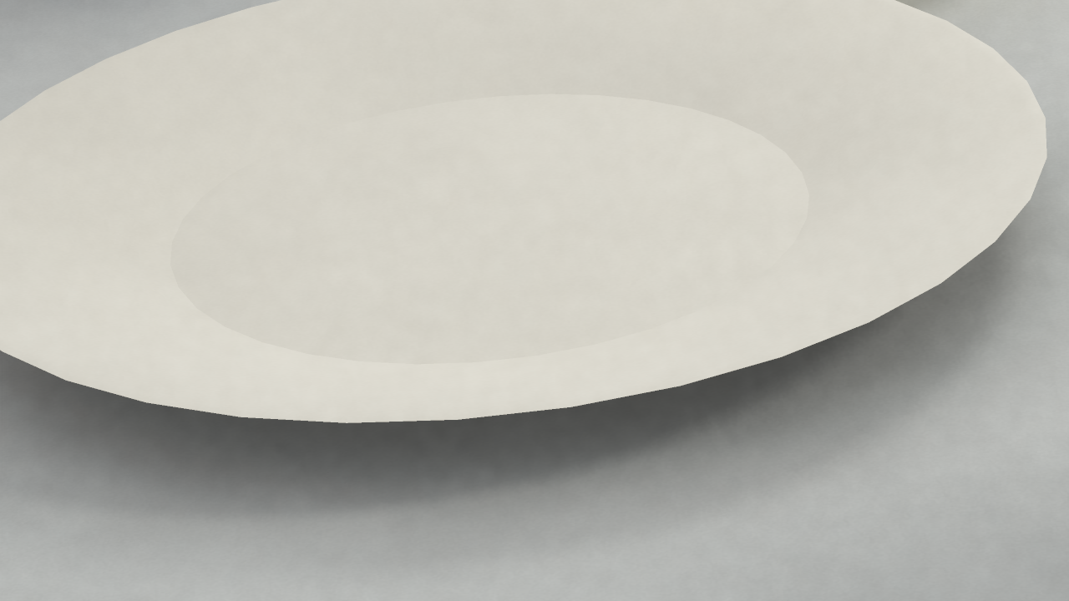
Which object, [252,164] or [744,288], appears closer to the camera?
[744,288]

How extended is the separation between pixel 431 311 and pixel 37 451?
91mm

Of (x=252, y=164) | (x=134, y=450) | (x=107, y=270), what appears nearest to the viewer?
(x=134, y=450)

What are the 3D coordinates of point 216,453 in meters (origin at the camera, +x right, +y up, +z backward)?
(-0.064, -0.031, -0.726)

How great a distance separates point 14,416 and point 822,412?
16.9 cm

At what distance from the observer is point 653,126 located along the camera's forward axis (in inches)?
33.35

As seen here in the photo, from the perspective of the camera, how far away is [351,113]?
86.9 centimetres

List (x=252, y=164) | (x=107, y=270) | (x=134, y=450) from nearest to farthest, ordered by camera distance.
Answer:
1. (x=134, y=450)
2. (x=107, y=270)
3. (x=252, y=164)

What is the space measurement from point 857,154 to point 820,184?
1.3 centimetres

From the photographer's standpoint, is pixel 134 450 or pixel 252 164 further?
pixel 252 164

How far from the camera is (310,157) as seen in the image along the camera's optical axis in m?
0.850

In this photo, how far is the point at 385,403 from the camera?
0.704 m

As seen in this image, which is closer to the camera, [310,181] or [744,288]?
[744,288]

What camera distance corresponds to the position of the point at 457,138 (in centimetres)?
85.2

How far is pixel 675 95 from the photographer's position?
86.0 cm

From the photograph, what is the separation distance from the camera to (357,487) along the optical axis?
0.707 metres

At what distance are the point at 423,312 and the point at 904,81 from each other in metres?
0.139

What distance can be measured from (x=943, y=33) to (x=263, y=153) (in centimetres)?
16.3

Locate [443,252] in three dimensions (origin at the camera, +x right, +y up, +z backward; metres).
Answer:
(-0.020, 0.011, -0.794)

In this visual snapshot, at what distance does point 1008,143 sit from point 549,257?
0.340 ft

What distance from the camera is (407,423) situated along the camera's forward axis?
2.395 feet

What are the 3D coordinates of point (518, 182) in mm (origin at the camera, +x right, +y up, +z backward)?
(-4, 27, -825)

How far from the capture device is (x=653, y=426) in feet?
2.358
